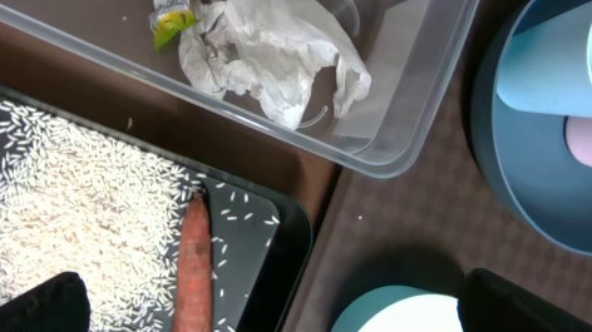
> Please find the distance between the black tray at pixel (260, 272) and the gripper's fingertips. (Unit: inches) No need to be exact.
Around 7 in
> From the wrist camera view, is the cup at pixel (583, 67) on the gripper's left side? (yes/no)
No
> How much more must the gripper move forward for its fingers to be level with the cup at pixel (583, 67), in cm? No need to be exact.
Around 16 cm
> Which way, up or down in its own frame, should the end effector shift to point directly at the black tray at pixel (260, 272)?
Down
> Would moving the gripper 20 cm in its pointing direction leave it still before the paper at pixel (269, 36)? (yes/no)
No
